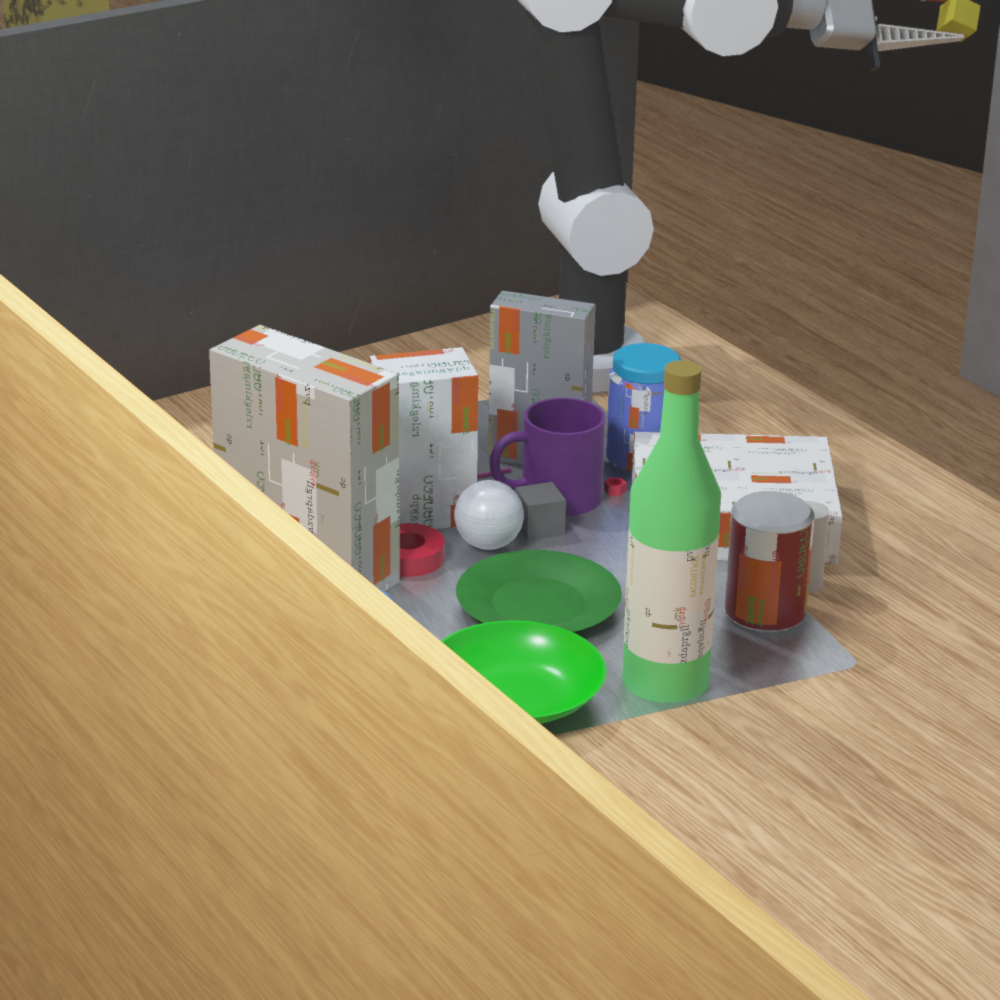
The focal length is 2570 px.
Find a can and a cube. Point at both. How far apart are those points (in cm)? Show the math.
Can: pixel (769, 561), depth: about 227.5 cm
Cube: pixel (542, 511), depth: about 244.5 cm
Offset in the image plane: about 20.3 cm
Depth offset = 244.5 - 227.5 = 17.0 cm
Distance = sqrt(offset in the image plane^2 + depth offset^2) = sqrt(20.3^2 + 17.0^2) = 26.5 cm
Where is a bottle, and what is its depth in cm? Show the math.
Location: (672, 554)
Opposite edges: (629, 529), (718, 533)
Span in the image = sqrt((718 - 629)^2 + (533 - 529)^2) = 89 px
Real span: about 7.4 cm
Distance from the camera = focal length * real span / span in the image = 2570 * 7.4 / 89 = 213.7 cm
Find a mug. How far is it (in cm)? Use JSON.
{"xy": [560, 451], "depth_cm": 246.5}
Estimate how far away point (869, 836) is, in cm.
204.8
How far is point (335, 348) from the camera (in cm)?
281.0
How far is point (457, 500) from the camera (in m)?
2.430
